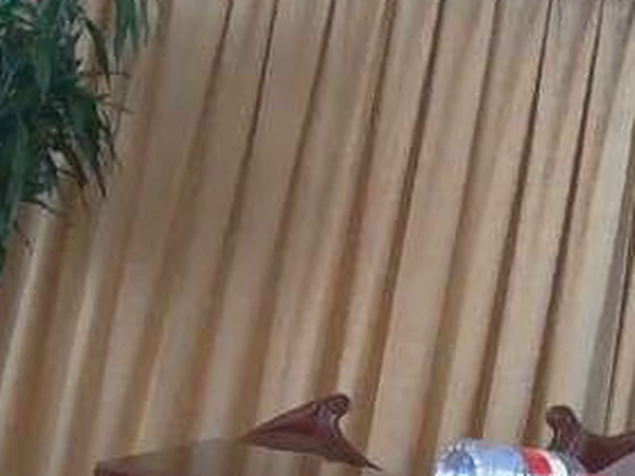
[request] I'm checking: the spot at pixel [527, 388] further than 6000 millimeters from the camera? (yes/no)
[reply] No.
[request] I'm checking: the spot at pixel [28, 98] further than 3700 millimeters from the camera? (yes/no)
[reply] No.
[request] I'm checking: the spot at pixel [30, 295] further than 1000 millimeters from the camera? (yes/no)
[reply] Yes.
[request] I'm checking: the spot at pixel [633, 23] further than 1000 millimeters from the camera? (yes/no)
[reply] Yes.
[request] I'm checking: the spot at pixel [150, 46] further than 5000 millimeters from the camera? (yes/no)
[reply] No.
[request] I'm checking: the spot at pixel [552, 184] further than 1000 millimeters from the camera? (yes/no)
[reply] Yes.
